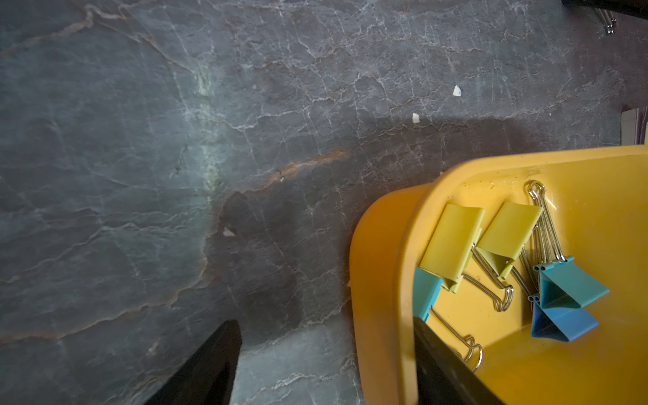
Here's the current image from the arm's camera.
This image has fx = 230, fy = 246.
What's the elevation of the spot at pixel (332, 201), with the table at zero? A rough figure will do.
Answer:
0.00 m
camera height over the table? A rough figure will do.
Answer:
0.13 m
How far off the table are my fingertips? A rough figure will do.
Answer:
0.04 m
